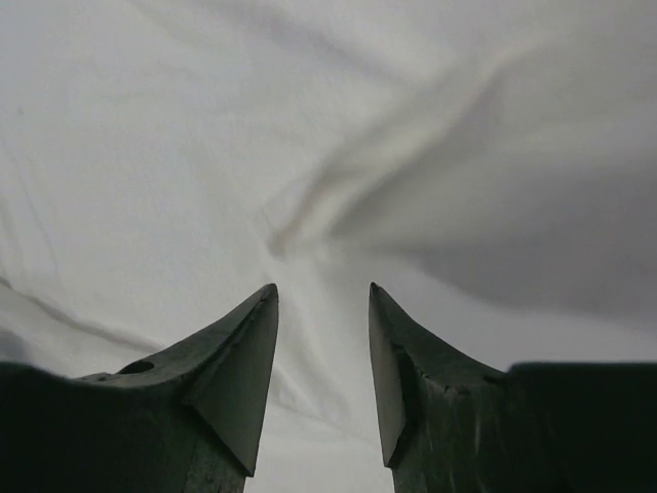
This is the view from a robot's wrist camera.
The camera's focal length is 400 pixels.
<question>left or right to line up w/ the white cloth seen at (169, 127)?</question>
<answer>Left, I think.</answer>
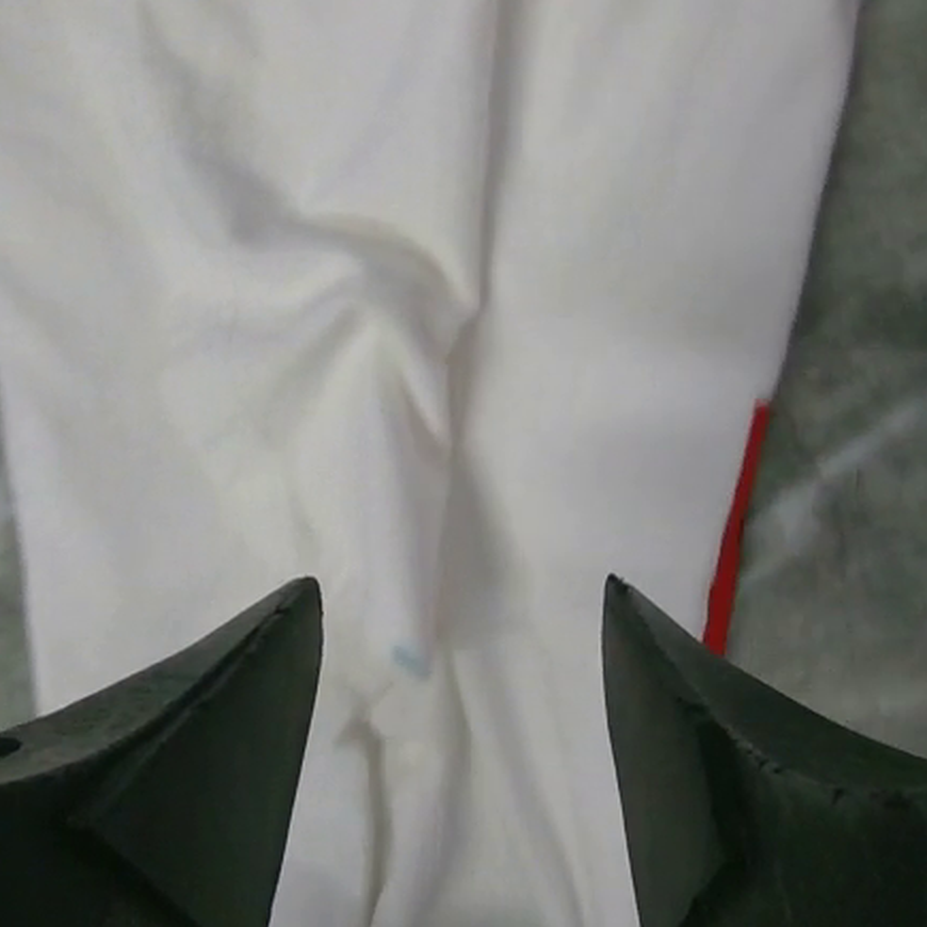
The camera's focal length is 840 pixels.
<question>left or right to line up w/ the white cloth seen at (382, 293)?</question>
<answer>Left, I think.</answer>
